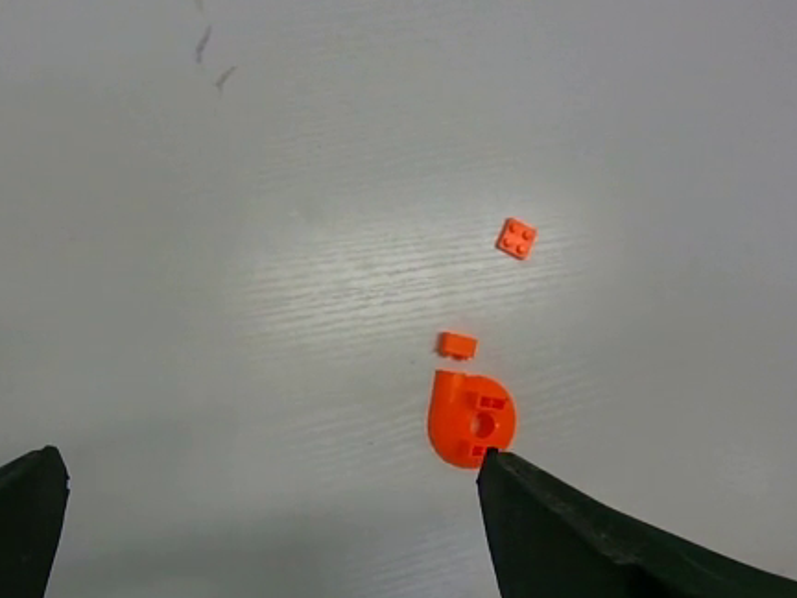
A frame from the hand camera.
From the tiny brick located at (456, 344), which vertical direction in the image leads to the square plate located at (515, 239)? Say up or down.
up

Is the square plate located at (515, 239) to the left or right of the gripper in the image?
right

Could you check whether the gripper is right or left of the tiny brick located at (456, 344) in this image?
left

